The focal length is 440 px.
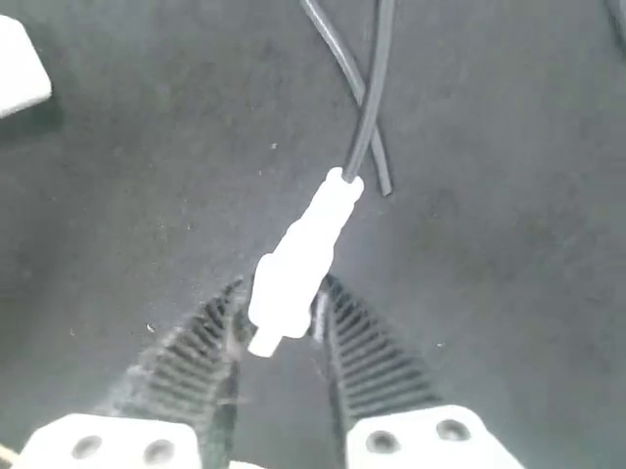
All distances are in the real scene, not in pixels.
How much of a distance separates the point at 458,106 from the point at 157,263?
15.5 cm

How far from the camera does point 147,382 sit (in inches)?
3.43

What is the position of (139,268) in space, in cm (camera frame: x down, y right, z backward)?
(1.9, -7.8, -20.6)

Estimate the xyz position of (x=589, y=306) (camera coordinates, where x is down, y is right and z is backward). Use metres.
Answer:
(0.040, 0.144, -0.228)

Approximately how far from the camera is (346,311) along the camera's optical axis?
109 mm

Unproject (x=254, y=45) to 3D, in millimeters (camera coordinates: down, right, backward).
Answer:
(-77, -22, -189)

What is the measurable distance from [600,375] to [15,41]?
31.6cm

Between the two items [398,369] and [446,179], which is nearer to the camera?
[398,369]

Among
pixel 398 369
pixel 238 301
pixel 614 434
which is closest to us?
pixel 398 369

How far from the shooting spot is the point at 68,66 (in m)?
0.185

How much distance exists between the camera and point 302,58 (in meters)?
0.191

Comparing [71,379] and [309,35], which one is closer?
[309,35]

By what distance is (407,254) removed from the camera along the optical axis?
0.705ft

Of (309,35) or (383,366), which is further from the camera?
(309,35)

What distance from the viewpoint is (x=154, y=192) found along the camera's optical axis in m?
0.199

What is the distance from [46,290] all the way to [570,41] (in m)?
0.262

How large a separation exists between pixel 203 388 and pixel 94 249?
0.462ft

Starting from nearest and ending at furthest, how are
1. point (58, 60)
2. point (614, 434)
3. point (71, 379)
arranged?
point (58, 60)
point (71, 379)
point (614, 434)

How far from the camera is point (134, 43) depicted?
18.5cm

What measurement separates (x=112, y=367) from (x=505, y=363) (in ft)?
0.646

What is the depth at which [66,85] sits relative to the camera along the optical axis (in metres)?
0.187

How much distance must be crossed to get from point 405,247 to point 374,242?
0.051 ft

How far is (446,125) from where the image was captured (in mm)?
203
